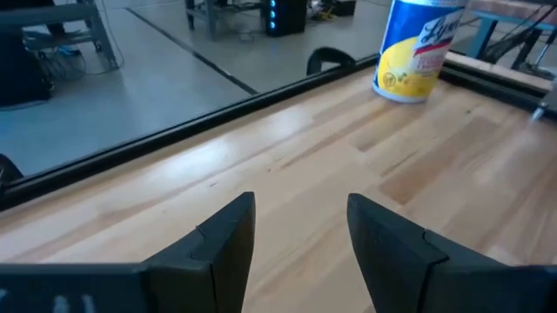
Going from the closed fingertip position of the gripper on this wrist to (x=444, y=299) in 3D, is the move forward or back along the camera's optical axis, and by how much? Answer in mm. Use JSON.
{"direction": "back", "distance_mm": 55}

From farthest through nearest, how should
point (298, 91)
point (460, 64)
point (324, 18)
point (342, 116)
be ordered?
1. point (324, 18)
2. point (460, 64)
3. point (298, 91)
4. point (342, 116)

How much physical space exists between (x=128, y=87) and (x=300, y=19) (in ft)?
7.277

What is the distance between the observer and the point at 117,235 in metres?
0.289

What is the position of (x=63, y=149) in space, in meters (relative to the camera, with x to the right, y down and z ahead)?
(-1.378, -0.066, 1.774)

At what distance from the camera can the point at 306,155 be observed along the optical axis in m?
0.392

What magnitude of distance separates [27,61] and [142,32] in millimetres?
1734

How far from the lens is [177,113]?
2.108m

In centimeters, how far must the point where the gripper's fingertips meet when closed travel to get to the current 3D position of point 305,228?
19.8

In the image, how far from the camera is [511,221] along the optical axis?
31.1cm

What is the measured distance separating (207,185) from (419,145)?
306 millimetres

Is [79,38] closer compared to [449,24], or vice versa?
[449,24]

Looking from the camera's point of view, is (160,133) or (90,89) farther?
(90,89)

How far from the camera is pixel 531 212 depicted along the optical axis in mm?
321

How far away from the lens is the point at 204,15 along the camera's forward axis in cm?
351.9

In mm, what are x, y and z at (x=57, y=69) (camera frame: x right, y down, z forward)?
(-2131, -858, 2667)

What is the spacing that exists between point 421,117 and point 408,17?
160 mm

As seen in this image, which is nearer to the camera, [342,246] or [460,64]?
[342,246]

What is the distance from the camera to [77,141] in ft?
6.029

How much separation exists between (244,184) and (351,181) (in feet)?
0.438

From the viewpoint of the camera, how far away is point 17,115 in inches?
81.31

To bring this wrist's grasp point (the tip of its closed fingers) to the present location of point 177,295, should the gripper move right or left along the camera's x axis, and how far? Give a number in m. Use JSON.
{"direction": "left", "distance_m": 0.025}

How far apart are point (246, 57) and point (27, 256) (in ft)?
9.605

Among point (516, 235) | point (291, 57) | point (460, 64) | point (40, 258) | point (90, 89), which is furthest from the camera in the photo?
point (291, 57)

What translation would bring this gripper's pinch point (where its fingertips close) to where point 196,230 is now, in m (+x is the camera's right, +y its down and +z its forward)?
(-0.031, -0.001, -0.038)

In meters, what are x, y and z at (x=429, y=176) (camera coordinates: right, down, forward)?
(0.194, 0.022, 0.364)

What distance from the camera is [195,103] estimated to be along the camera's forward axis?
7.301 ft
